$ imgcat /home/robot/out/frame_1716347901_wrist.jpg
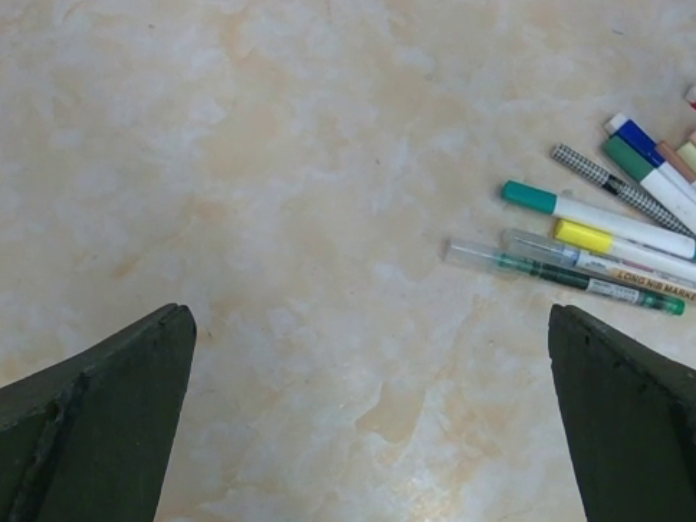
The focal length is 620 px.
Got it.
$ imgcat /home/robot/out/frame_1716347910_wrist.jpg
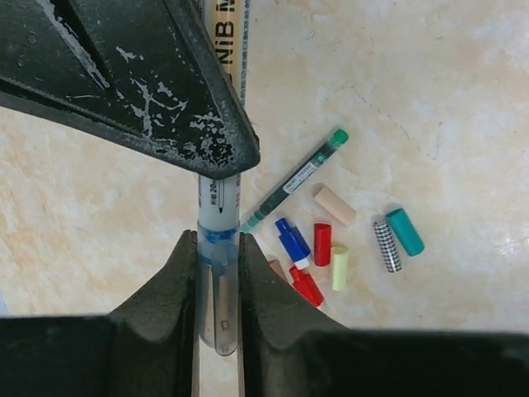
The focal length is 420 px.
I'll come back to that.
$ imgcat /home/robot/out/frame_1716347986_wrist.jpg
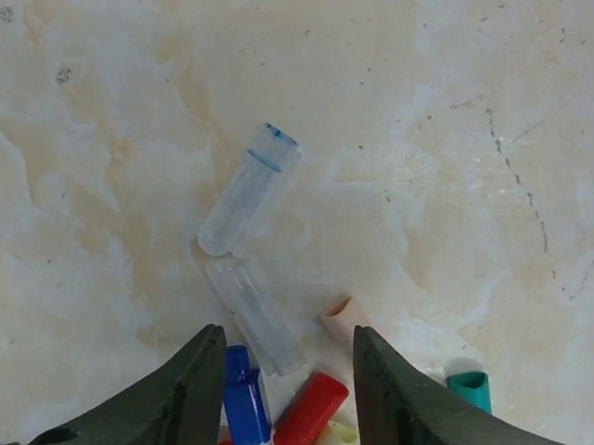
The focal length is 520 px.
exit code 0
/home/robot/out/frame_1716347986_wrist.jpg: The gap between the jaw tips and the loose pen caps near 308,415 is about 3.7 cm.
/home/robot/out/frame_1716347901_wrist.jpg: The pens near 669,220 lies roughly 28.2 cm from the fingertips.
